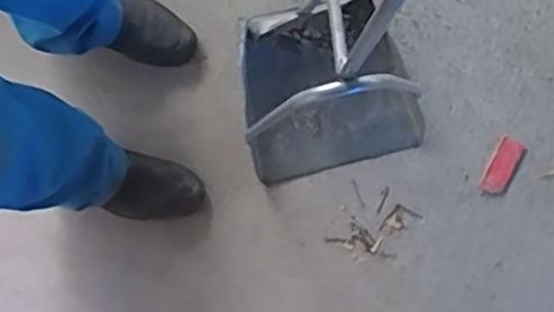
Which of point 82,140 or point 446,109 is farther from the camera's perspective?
point 446,109

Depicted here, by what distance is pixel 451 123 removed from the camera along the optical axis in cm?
115.4

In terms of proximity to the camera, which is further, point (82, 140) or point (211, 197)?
point (211, 197)

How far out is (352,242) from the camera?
112.9cm

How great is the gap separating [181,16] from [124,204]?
32.7cm

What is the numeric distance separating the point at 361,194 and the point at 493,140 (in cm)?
24.1

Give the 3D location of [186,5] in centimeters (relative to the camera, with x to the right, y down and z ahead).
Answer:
(-15.2, -25.5, 118.4)

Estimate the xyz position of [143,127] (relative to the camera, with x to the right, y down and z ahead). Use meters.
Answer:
(-0.220, -0.047, 1.166)

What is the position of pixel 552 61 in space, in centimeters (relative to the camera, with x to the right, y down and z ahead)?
(48.2, -16.5, 117.8)

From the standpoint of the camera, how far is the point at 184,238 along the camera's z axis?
45.19 inches

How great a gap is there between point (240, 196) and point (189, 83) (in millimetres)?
212

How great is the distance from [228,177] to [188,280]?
179 mm

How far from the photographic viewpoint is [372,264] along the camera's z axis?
112.1 cm

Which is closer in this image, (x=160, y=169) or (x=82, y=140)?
(x=82, y=140)

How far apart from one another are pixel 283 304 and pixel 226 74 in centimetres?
39.2

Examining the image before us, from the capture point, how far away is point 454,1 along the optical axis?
118.8 cm

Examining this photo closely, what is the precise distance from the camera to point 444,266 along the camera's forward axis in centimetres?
111.7

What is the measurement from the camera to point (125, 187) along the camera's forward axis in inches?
44.23

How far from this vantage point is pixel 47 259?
3.834ft

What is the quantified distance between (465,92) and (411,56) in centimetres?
11.1

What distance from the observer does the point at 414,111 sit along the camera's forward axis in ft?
3.762
